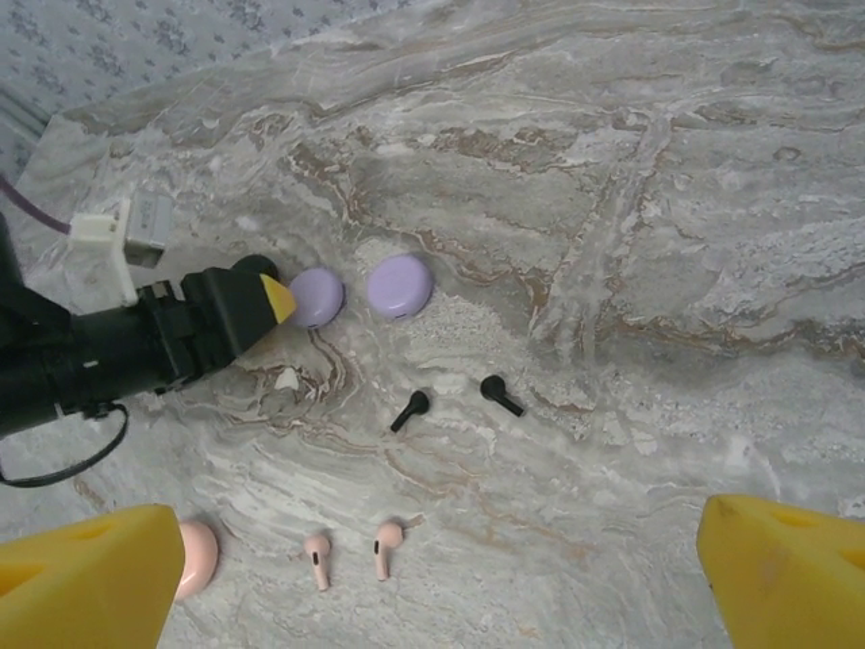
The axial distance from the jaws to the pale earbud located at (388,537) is 16.3 centimeters.
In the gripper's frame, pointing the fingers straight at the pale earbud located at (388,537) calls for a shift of 3.0 centimeters to the left and 18.5 centimeters down.
